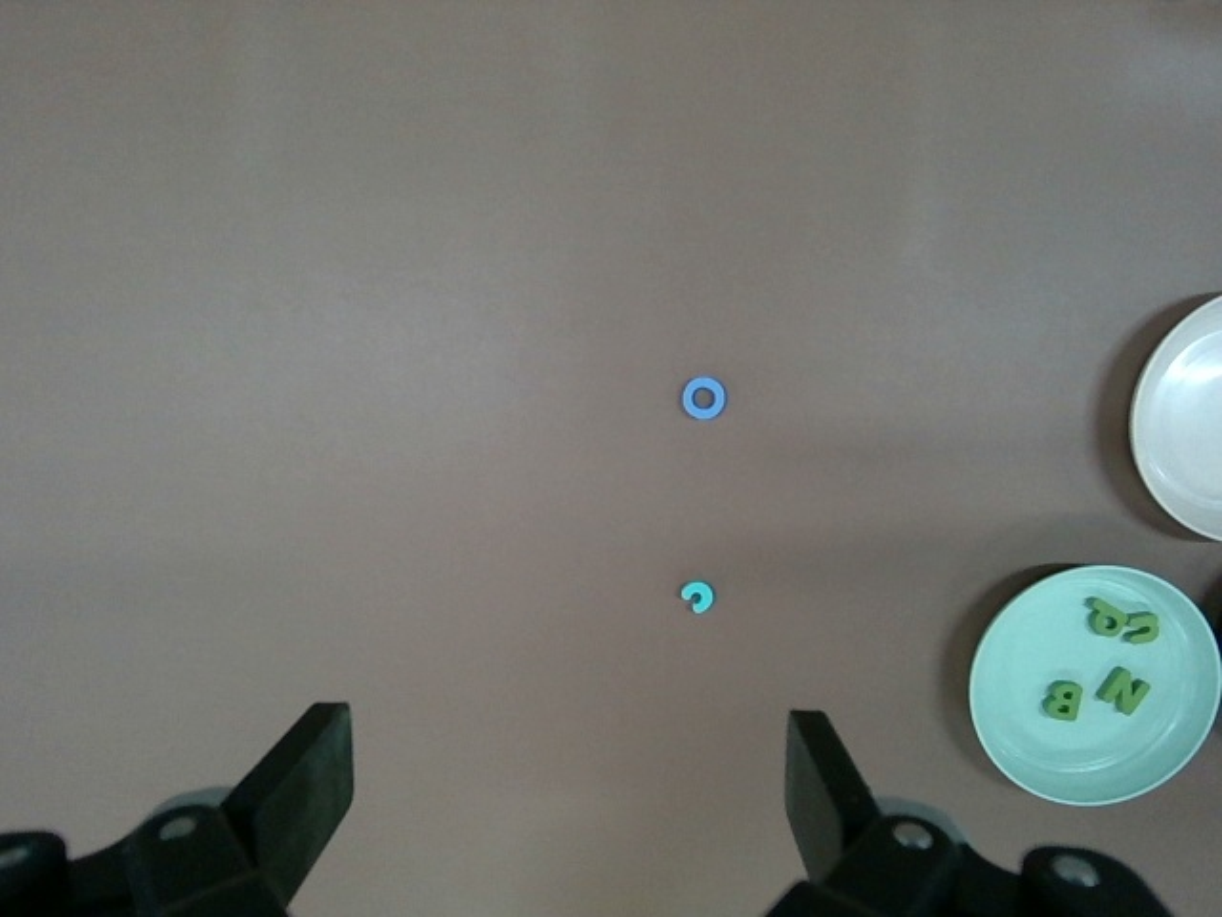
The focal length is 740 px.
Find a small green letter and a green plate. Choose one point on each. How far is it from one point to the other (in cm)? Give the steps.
Small green letter: at (1062, 698), depth ≈ 59.8 cm
Green plate: at (1104, 755), depth ≈ 60.8 cm
Offset across the image ≈ 6.5 cm
Depth offset = 60.8 - 59.8 = 1.0 cm
Distance = sqrt(offset across the image^2 + depth offset^2) = sqrt(6.5^2 + 1.0^2) = 6.6 cm
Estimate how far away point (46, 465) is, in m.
0.596
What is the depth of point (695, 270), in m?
0.576
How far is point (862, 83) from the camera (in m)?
0.561
